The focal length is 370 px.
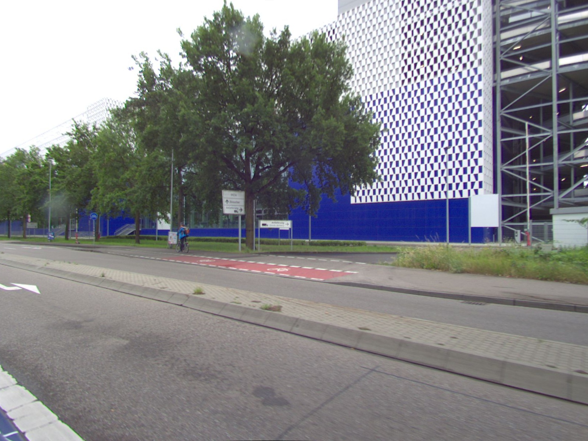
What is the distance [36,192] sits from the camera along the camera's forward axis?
47348mm

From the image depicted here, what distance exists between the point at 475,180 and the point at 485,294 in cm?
3288

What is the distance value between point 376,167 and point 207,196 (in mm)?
13230

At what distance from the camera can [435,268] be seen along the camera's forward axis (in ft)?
44.4

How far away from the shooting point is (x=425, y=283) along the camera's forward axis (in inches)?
435

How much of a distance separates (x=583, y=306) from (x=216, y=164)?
19173 mm

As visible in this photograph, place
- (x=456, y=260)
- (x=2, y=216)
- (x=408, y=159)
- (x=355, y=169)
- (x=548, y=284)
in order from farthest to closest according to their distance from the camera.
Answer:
(x=2, y=216), (x=408, y=159), (x=355, y=169), (x=456, y=260), (x=548, y=284)

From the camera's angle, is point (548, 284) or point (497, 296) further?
point (548, 284)

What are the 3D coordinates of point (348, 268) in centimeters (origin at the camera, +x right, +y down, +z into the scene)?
(216, 189, 1494)

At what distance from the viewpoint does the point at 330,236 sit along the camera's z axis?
159 ft

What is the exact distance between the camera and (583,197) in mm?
40450

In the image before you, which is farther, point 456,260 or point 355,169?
point 355,169

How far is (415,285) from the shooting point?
10599 mm

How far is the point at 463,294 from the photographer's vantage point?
30.2ft

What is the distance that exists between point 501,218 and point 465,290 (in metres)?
23.2

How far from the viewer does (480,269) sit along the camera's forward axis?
480 inches

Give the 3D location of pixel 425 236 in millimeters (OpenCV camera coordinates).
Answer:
(14411, 1664, 41213)

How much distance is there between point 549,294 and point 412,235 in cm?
3402

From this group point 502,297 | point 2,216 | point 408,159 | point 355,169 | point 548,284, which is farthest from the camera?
point 2,216

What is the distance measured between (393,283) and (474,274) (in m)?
3.28

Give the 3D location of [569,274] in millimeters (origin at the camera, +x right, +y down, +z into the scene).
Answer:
(7488, 1434, 10497)

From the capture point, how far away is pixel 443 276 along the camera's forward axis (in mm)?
12203

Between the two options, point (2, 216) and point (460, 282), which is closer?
point (460, 282)
